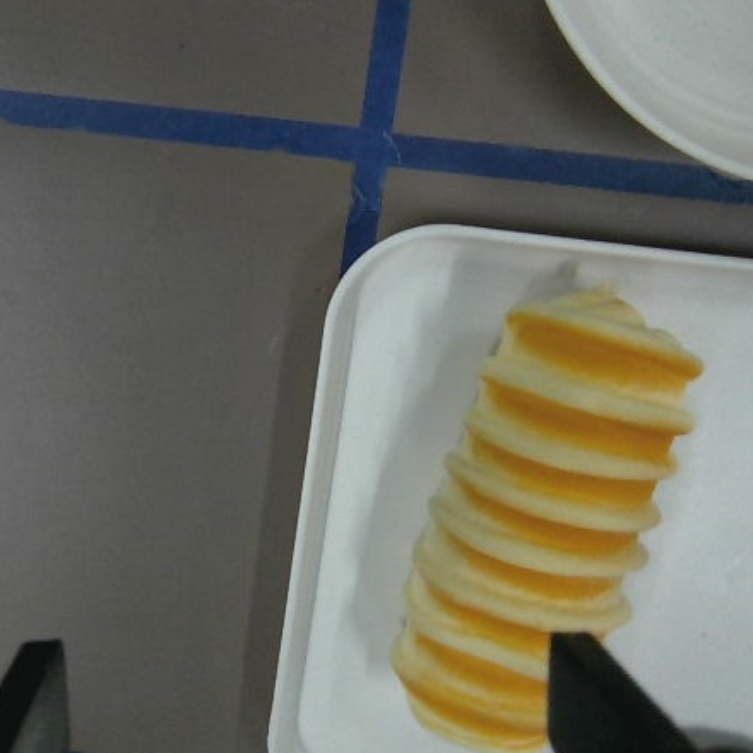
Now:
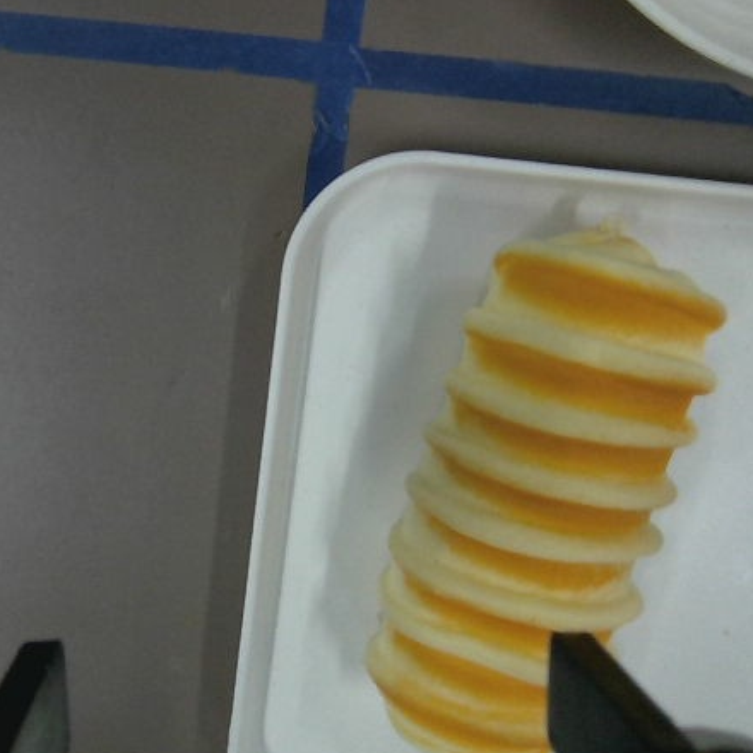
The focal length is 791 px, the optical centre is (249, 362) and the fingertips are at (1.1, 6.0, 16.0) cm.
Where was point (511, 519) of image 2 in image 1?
[520, 539]
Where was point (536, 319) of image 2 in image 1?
[542, 370]
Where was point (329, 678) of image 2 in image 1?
[357, 674]
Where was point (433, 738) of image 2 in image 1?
[450, 725]
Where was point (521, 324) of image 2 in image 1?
[529, 374]
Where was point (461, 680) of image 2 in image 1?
[475, 675]
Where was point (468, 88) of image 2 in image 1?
[485, 168]
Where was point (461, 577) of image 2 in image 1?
[476, 588]
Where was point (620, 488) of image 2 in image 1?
[612, 513]
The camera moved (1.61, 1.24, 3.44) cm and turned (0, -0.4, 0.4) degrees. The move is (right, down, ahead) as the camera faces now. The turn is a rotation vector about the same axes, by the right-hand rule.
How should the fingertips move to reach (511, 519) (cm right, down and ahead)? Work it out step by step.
Match in image 1: (520, 539)
Lens distortion: small
Without the rotation = (520, 539) rotated by (0, 0.4, -0.4) degrees = (527, 538)
Disparity in y = 538 - 519 = 19 px
Pixels from centre = 538 - 362 = 176 px
Depth = (focal length * move down - pixels from centre * move ahead) / disparity = (791 * 1.24 - 176 * 3.44) / 19 = (980.84 - 605.44) / 19 = 375.4 / 19 = 19.8 cm
Right of the camera = (x - centre x) * depth / focal length = (511 - 249) * 19.8 / 791 = 6.6 cm
Down from the camera = (y - centre y) * depth / focal length = (519 - 362) * 19.8 / 791 = 3.9 cm
Offset = (right, down, depth) - fingertips = (6.6, 3.9, 19.8) - (1.1, 6.0, 16.0) = (5.5, -2.1, 3.8) cm
Is that point where the fingertips would close? no
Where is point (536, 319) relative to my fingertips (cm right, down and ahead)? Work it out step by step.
Match in image 1: (542, 370)
Lens distortion: small
Without the rotation = (542, 370) rotated by (0, 0.4, -0.4) degrees = (548, 368)
Disparity in y = 368 - 319 = 49 px
Pixels from centre = 368 - 362 = 6 px
Depth = (focal length * move down - pixels from centre * move ahead) / disparity = (791 * 1.24 - 6 * 3.44) / 49 = (980.84 - 20.64) / 49 = 960.2 / 49 = 19.6 cm
Right of the camera = (x - centre x) * depth / focal length = (536 - 249) * 19.6 / 791 = 7.1 cm
Down from the camera = (y - centre y) * depth / focal length = (319 - 362) * 19.6 / 791 = -1.1 cm
Offset = (right, down, depth) - fingertips = (7.1, -1.1, 19.6) - (1.1, 6.0, 16.0) = (6.0, -7.1, 3.6) cm
Is that point where the fingertips would close? no
